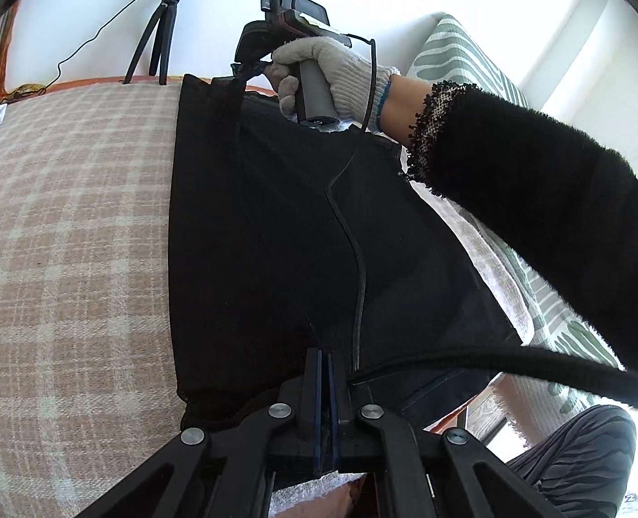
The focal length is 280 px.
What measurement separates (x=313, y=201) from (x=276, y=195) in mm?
35

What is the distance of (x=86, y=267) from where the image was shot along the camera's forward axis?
0.12 m

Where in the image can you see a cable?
(362, 290)

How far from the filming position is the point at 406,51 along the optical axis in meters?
0.54

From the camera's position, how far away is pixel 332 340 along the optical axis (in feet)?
0.53

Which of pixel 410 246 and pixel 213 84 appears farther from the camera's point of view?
pixel 213 84

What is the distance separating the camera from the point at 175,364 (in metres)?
0.11

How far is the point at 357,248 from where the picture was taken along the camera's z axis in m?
0.23

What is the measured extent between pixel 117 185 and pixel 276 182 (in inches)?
5.52

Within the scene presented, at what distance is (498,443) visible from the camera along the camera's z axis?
59.6cm

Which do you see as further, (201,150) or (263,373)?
(201,150)

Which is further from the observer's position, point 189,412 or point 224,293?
point 224,293

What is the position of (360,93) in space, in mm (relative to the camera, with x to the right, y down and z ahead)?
(36, -147, 213)

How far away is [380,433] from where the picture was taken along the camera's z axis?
0.06 metres

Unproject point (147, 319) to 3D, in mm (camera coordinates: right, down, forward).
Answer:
(-91, 30, 125)

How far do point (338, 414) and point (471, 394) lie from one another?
16.5 cm

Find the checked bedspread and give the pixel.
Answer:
(53, 250)

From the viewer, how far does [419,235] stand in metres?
0.29

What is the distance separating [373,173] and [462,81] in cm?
39.5
